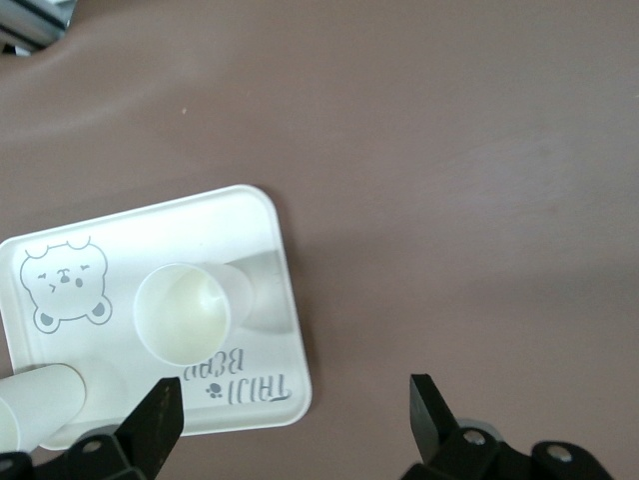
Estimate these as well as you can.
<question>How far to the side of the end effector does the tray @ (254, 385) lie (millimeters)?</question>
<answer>Around 51 mm left.</answer>
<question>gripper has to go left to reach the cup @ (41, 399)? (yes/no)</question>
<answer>yes</answer>
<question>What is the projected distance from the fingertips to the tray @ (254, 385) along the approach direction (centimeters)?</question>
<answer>18.8 cm from the fingertips.</answer>
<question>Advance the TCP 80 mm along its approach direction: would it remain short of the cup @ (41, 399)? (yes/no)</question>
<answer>yes</answer>
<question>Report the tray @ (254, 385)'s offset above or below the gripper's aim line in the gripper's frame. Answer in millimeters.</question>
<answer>Move 97 mm down.</answer>
